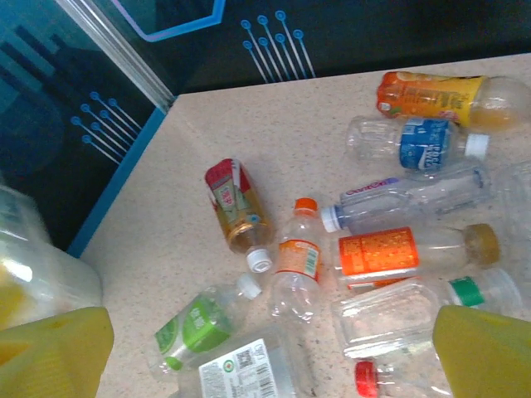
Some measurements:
**Question:** On the image's horizontal axis, does the orange juice bottle near (246, 225) fall left or right of the blue-labelled bottle near (425, 144)?
**Answer:** left

**Question:** Advancing 24 in: do the gripper fingertips pass the blue-labelled bottle near (425, 144)? Answer yes or no.
**Answer:** yes

**Question:** In the frame, which way do you look from the orange juice bottle near (246, 225) to find the blue-labelled bottle near (425, 144): down or up?
**Answer:** up

